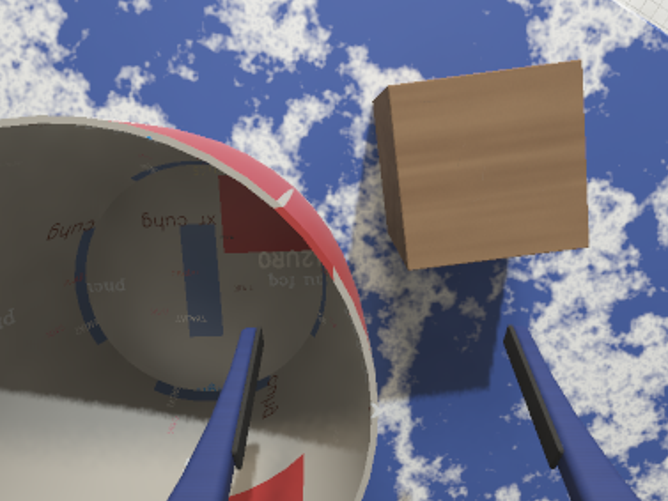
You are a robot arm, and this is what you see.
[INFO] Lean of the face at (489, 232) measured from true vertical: 90°
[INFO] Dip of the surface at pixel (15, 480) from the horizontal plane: 86°
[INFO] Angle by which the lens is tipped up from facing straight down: 15°
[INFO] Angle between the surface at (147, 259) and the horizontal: 0°
